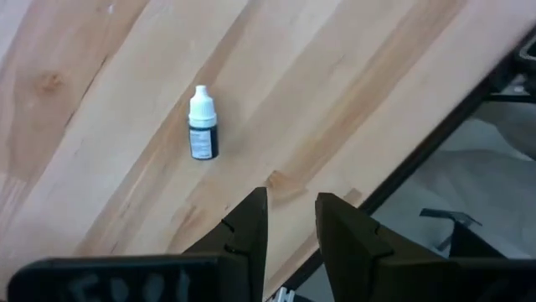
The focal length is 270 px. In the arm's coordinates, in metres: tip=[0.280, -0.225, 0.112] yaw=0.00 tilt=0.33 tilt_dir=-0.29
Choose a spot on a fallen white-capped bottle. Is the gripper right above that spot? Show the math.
Fallen white-capped bottle: at (203, 123)
Spot straight below the gripper: (241, 124)
Error right in the picture: about -0.028 m
Error up in the picture: about 0.008 m
Picture right, in the arm's axes = (cos(yaw), sin(yaw)) = (cos(0.00), sin(0.00)) = (1.000, 0.000)
Picture up, in the arm's axes = (-sin(yaw), cos(yaw)) = (0.000, 1.000)
Move = error right * picture right + error up * picture up = -0.028 * (1.000, 0.000) + 0.008 * (0.000, 1.000) = (-0.028, 0.008) m
Target = tip + move = (0.280, -0.225) + (-0.028, 0.008) = (0.252, -0.217) m
Length of the move = sqrt((-0.028)^2 + 0.008^2) = 0.029 m
Lined up (within 0.02 m)? 0.029 >= 0.02, so no
